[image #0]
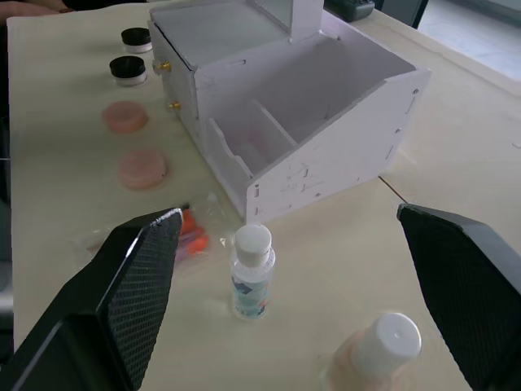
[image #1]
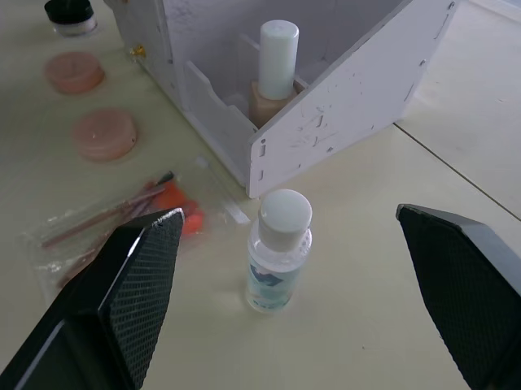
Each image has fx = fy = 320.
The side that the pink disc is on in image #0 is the left.
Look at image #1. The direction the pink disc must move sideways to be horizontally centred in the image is right.
